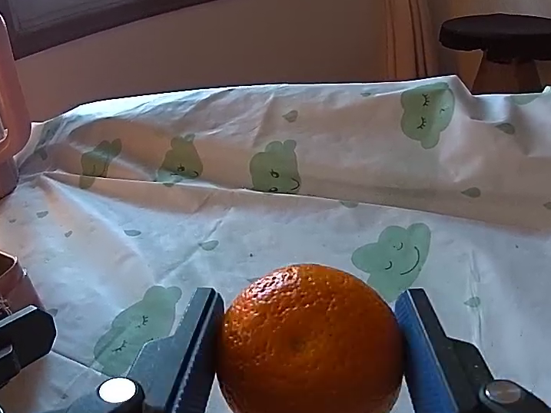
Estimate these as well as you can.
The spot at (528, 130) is 40 mm above the table.
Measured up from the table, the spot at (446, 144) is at 31 mm.
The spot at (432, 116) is 44 mm above the table.
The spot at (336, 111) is 46 mm above the table.
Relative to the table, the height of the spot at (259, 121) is 41 mm.
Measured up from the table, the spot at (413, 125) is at 38 mm.
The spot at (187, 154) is 20 mm above the table.
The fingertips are 80 mm off the table.
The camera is 171 mm above the table.
